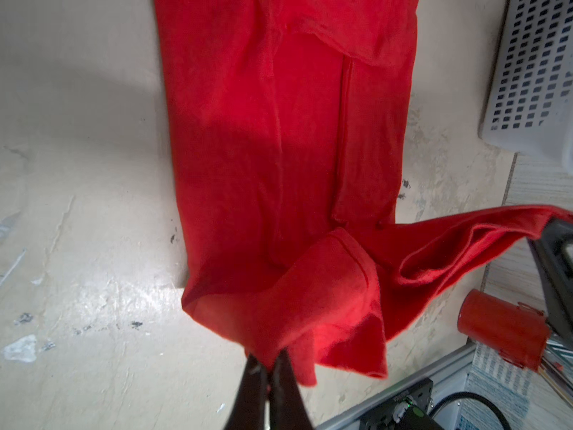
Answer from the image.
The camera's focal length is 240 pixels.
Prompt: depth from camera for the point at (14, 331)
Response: 13.5 cm

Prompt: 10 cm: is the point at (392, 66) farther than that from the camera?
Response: yes

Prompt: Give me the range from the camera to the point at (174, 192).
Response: 17.1 cm

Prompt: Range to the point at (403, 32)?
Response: 26.0 cm

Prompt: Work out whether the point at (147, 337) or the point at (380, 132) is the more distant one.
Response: the point at (380, 132)

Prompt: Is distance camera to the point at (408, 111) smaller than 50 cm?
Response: yes

